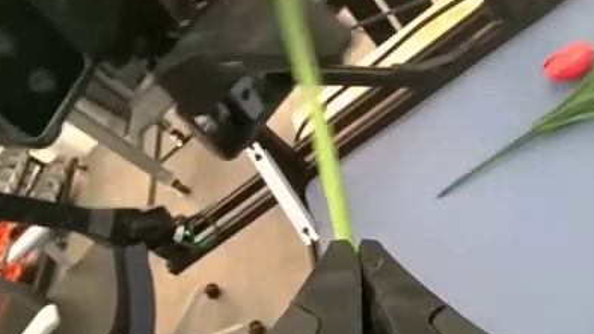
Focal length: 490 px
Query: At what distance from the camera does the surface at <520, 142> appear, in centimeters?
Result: That's 50.8 cm.
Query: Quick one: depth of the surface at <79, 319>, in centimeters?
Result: That's 159.2 cm.
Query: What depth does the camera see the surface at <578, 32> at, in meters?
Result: 0.543 m or so.
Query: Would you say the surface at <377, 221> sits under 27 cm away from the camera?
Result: nope
